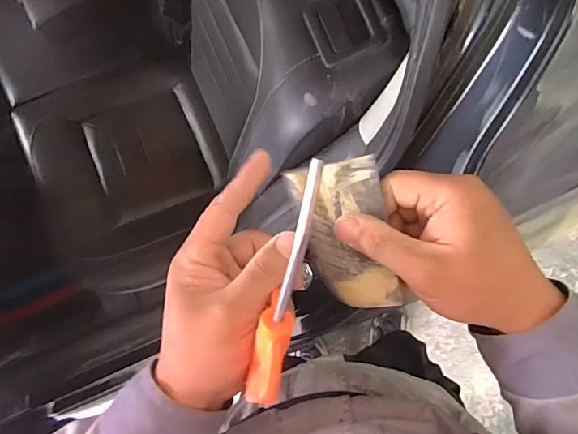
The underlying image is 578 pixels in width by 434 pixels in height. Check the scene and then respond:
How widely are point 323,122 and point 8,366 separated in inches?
45.48

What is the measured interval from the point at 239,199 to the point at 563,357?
0.220 m

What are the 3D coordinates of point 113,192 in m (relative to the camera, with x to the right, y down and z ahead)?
(-0.408, -0.056, 1.076)

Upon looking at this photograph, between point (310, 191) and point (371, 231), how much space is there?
0.279 ft

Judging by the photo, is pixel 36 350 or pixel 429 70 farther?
pixel 36 350

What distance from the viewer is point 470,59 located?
0.399 meters

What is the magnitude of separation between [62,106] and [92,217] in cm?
25.1

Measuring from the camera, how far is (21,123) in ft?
3.499

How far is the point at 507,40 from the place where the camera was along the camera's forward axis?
372 millimetres

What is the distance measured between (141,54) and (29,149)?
0.340 metres

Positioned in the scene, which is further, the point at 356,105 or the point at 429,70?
the point at 356,105

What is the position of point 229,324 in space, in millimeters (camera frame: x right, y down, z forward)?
(-34, 62, 260)

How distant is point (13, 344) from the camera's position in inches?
48.26

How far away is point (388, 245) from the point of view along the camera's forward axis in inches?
10.66

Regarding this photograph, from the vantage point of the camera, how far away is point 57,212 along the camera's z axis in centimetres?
105.9

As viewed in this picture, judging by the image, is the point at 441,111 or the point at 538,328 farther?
the point at 441,111

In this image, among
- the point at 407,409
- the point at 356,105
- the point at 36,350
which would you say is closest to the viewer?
the point at 407,409

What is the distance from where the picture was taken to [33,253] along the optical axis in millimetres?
1302

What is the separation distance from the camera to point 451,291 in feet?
0.857

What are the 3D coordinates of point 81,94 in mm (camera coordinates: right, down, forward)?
(-458, -270, 1033)

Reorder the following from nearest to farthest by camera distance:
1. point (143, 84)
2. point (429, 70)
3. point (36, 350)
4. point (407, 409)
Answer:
point (407, 409), point (429, 70), point (143, 84), point (36, 350)

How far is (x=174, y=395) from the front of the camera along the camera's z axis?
27.3 cm

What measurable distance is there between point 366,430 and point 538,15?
33.2 centimetres
